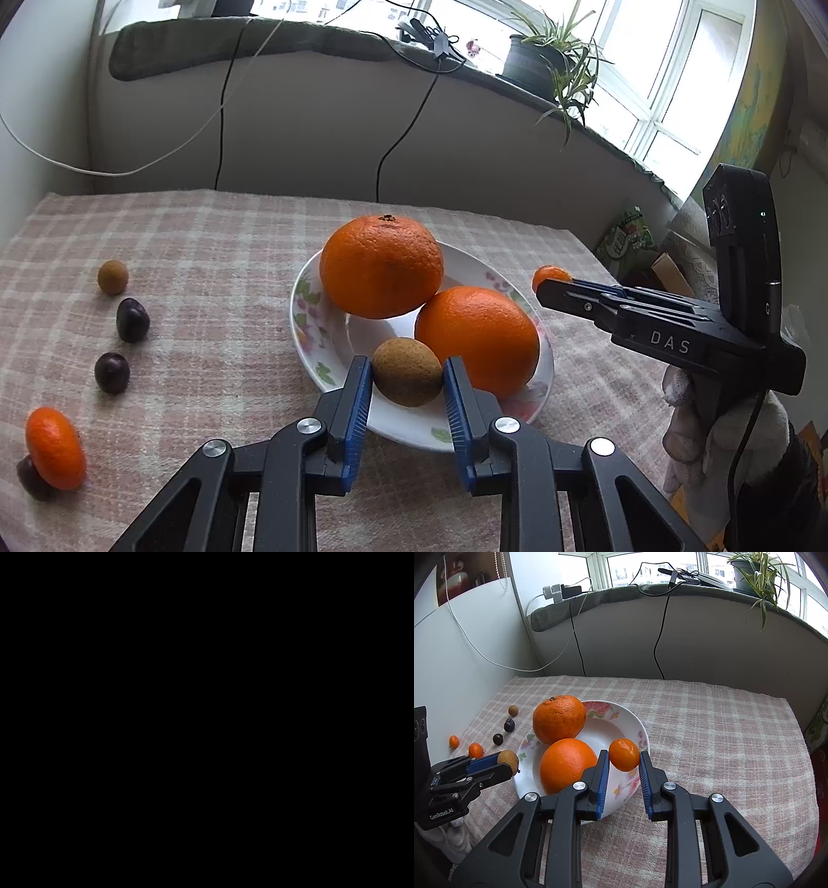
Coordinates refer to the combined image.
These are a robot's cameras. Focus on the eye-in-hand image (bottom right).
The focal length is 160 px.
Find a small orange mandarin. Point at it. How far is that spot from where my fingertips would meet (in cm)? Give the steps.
Where the fingertips would meet: at (623, 759), depth ≈ 12.9 cm
Small orange mandarin: at (624, 755), depth ≈ 11.0 cm
Ahead = object depth − fingertip depth = 11.0 − 12.9 = -1.9 cm
Right of the fingertips ≈ 0.0 cm
Down from the fingertips ≈ -0.9 cm
Distance = √(ahead² + right² + down²) = √((-1.9)² + 0.0² + (-0.9)²) = 2.1 cm
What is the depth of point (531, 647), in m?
0.529
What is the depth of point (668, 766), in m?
0.178
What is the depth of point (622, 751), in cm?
11.1
